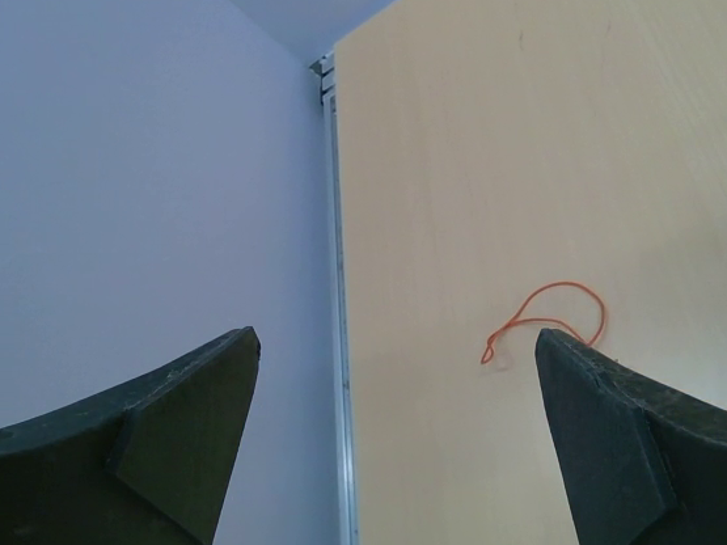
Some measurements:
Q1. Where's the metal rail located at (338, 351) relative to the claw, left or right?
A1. It's left for the metal rail located at (338, 351).

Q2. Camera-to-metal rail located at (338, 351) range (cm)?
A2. 48.7 cm.

